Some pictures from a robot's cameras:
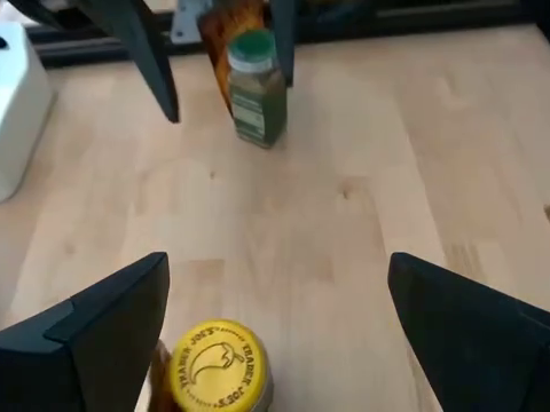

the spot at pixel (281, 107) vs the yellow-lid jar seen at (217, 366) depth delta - 179 mm
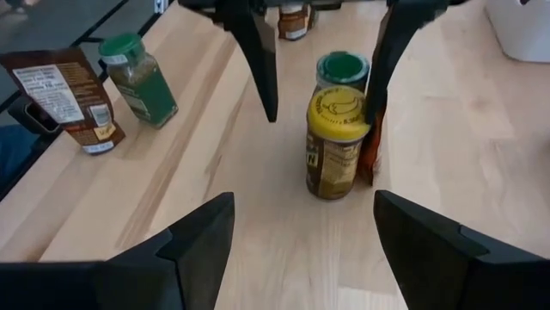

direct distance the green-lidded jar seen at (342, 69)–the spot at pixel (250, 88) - 184 mm
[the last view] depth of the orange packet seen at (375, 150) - 233 mm
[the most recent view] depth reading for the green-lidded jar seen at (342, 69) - 235 mm
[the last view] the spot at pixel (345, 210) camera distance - 272 mm
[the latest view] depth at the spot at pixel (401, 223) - 86 mm
